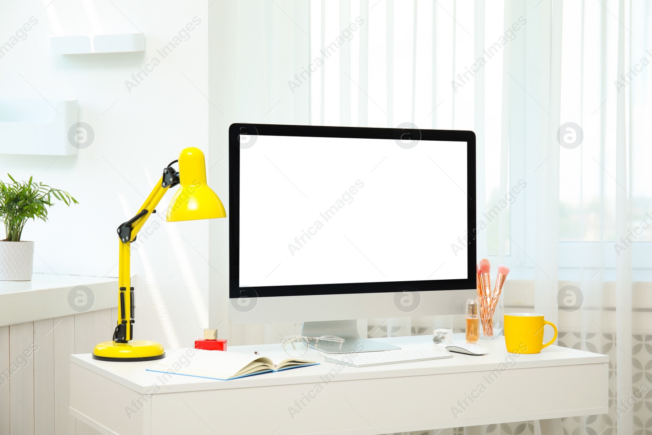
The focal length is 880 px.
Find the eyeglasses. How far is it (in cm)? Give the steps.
Location: (305, 342)
Opposite edges: (281, 345), (342, 344)
Apparent span = √((342 - 281)² + (345 - 344)²) = 61 px
True span ≈ 13.7 cm
Depth = focal length · true span / apparent span = 880 · 13.7 / 61 = 197.6 cm
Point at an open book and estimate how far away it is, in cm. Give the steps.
Location: (221, 365)
Opposite edges: (147, 368), (316, 365)
Apparent span = √((316 - 147)² + (368 - 365)²) = 169 px
True span ≈ 33.5 cm
Depth = focal length · true span / apparent span = 880 · 33.5 / 169 = 174.4 cm
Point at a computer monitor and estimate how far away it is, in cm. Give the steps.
Location: (350, 226)
Opposite edges: (229, 229), (473, 219)
Apparent span = √((473 - 229)² + (229 - 219)²) = 244 px
True span ≈ 55.9 cm
Depth = focal length · true span / apparent span = 880 · 55.9 / 244 = 201.6 cm
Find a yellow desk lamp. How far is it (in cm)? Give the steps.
Location: (128, 231)
Opposite edges: (112, 361), (198, 149)
Apparent span = √((198 - 112)² + (361 - 149)²) = 229 px
True span ≈ 47.1 cm
Depth = focal length · true span / apparent span = 880 · 47.1 / 229 = 181.0 cm
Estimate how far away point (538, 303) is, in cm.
245.3
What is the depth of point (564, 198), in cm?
248.9
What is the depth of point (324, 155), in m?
2.01
